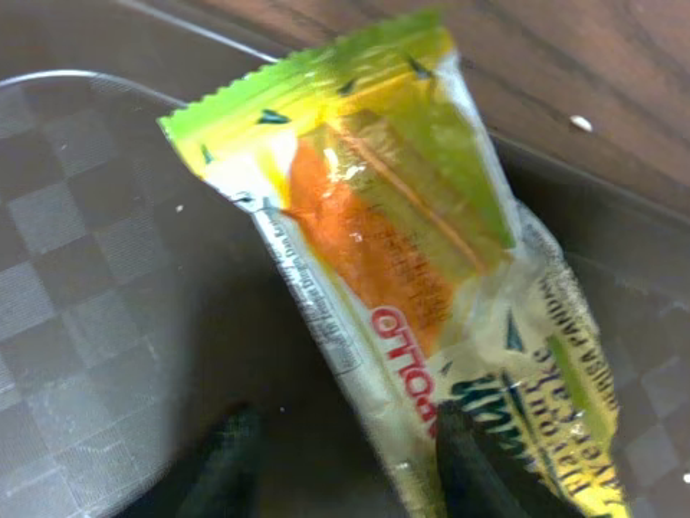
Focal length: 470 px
The camera sees the yellow-green snack wrapper near x=424, y=274 at a depth of 8.9 cm.
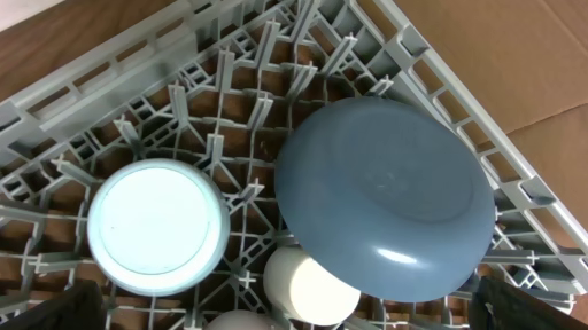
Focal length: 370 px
The camera sees point x=20, y=289 at a depth of 32.1 cm.
